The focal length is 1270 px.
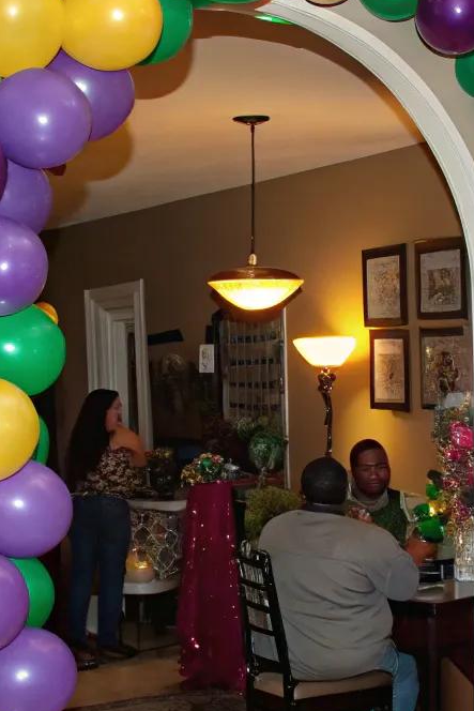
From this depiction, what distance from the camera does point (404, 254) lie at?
703 cm

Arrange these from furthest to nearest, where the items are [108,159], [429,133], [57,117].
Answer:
1. [108,159]
2. [429,133]
3. [57,117]

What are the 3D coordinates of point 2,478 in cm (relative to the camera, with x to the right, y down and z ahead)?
(-38, 20, 208)

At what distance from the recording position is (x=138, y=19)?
218 cm

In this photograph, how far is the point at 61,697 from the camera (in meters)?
2.14

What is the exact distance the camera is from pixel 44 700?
83.1 inches

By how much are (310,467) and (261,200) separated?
3.84m

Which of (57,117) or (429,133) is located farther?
(429,133)

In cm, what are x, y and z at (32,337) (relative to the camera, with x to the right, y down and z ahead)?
(-34, -3, 214)

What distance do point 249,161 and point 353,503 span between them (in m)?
2.72

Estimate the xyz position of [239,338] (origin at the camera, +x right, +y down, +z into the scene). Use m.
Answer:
(0.02, -0.11, 8.38)

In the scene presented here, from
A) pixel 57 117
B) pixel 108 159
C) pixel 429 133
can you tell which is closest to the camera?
pixel 57 117

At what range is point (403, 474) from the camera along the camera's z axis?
7066mm

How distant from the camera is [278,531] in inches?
189

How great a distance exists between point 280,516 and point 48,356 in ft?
9.28

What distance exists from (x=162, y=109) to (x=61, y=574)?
3040 millimetres

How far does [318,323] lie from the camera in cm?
776

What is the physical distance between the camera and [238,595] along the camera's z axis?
6241mm

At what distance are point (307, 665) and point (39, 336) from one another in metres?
2.77

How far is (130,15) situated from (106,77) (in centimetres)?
14

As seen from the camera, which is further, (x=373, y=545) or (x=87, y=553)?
(x=87, y=553)

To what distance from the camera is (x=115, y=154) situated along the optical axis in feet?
21.9

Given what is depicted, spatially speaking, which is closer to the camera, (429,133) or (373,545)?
(429,133)
